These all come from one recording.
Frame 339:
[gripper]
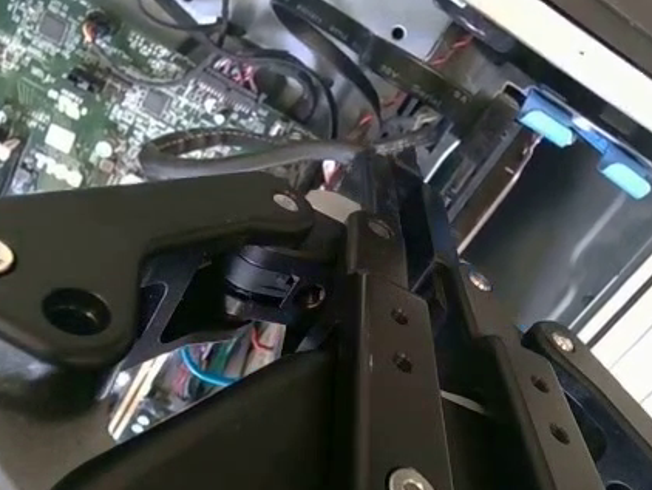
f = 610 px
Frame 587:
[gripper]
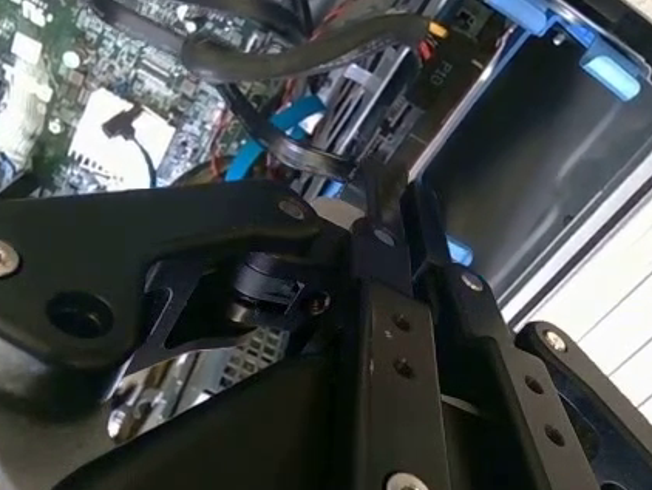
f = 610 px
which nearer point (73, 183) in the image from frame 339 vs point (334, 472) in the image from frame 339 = Point (334, 472) in the image from frame 339.
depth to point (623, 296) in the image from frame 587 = 37 cm.
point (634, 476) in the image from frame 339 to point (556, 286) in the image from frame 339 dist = 14 cm.
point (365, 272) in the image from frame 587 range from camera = 11 cm.
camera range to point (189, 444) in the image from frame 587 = 7 cm.
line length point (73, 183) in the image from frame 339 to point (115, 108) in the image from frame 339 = 5 cm.
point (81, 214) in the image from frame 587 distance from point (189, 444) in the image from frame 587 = 4 cm.
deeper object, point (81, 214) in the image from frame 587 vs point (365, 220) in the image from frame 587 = Point (365, 220) in the image from frame 587.
